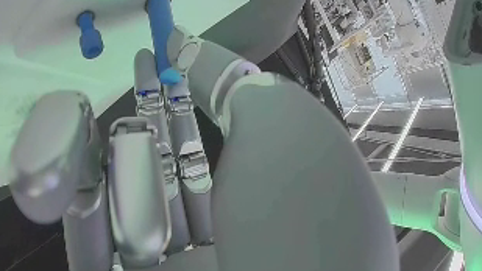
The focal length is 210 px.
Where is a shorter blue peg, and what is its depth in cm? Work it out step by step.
Pixel: (89, 33)
Edges: (84, 12), (94, 58)
Apparent size = √((94 - 84)² + (58 - 12)²) = 47 px
Physical size ≈ 2.3 cm
Distance from the camera = focal length · physical size / apparent size = 210 · 2.3 / 47 = 10.3 cm
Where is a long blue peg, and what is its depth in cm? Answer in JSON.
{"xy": [159, 25], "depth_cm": 12.4}
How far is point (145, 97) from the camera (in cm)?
12.1
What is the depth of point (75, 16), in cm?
9.7
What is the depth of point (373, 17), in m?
2.73
